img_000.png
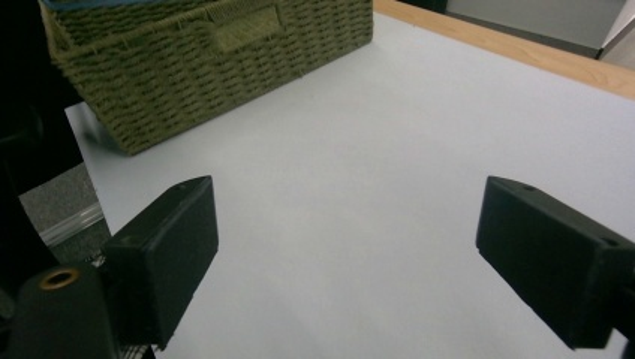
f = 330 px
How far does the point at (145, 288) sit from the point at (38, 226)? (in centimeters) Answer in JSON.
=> {"result_cm": 146}
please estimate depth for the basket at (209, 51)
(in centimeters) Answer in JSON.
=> {"result_cm": 36}
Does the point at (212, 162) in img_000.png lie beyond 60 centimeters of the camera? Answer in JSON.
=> {"result": false}
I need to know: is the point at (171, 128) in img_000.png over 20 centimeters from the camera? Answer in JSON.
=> {"result": true}
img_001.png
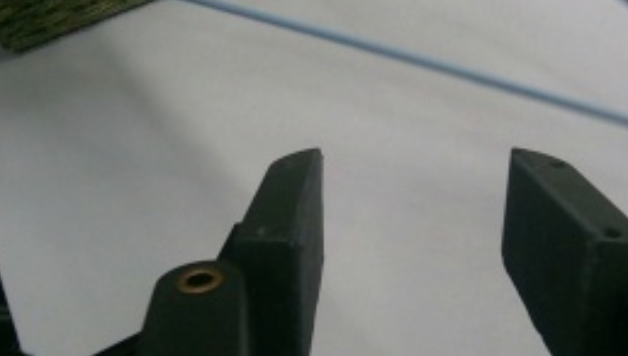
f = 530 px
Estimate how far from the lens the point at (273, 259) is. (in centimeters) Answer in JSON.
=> {"result_cm": 8}
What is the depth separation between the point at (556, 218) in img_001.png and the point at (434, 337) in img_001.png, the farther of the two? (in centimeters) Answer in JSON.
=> {"result_cm": 15}
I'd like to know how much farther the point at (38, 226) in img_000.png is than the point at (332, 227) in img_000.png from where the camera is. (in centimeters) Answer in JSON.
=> {"result_cm": 87}
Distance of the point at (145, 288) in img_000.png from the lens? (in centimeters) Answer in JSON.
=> {"result_cm": 7}
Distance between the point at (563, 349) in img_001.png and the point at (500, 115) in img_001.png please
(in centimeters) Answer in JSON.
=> {"result_cm": 24}
